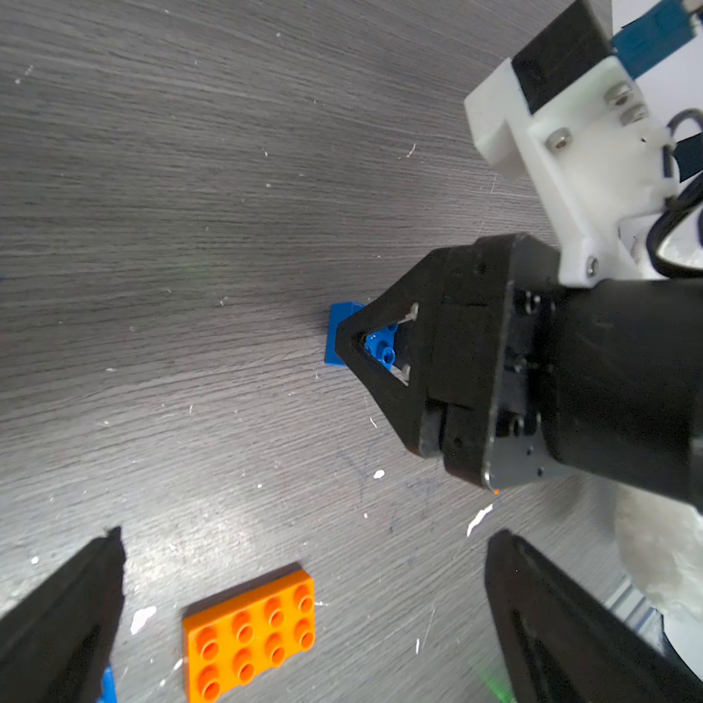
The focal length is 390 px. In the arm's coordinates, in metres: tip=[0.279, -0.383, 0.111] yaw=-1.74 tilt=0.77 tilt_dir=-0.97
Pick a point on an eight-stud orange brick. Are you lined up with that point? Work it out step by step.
Eight-stud orange brick: at (249, 633)
Where the gripper would land if lowered vertically: (177, 471)
Error right in the image ≈ 0.030 m
Error up in the image ≈ -0.069 m
Image right, in the arm's axes = (cos(yaw), sin(yaw)) = (cos(-1.74), sin(-1.74)) = (-0.168, -0.986)
Image up, in the arm's axes = (-sin(yaw), cos(yaw)) = (0.986, -0.168)
Move = error right × image right + error up × image up = 0.030 × (-0.168, -0.986) + (-0.069) × (0.986, -0.168) = (-0.073, -0.018) m
Goal = tip + move = (0.279, -0.383) + (-0.073, -0.018) = (0.206, -0.401) m
Length of the move = √((-0.073)² + (-0.018)²) = 0.075 m
Lined up (within 0.02 m)? 0.075 ≥ 0.02, so no
